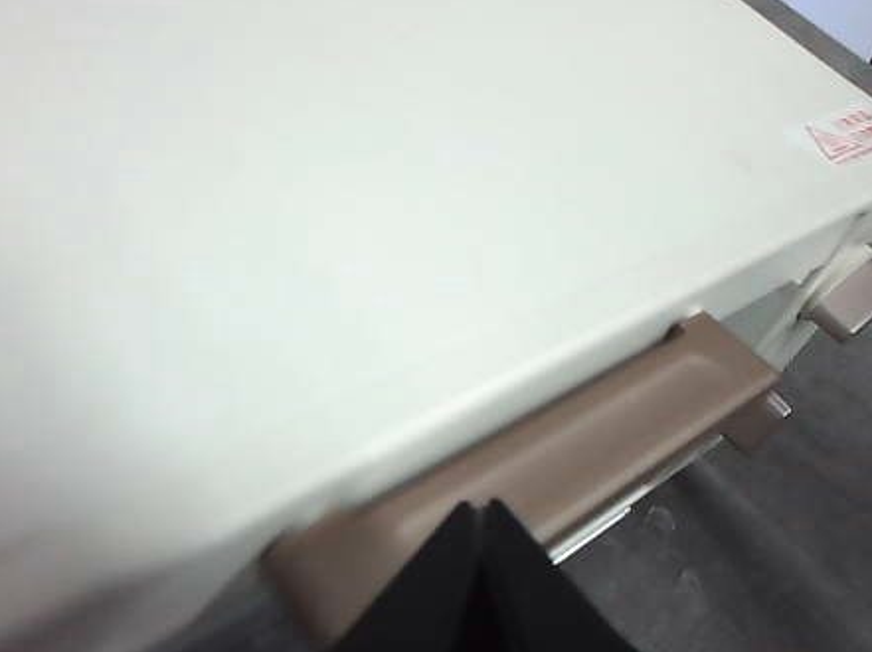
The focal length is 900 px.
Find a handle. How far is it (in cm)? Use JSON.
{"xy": [566, 457], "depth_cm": 19.3}
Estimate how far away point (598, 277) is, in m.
0.216
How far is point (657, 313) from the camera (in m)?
0.218
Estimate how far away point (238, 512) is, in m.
0.152
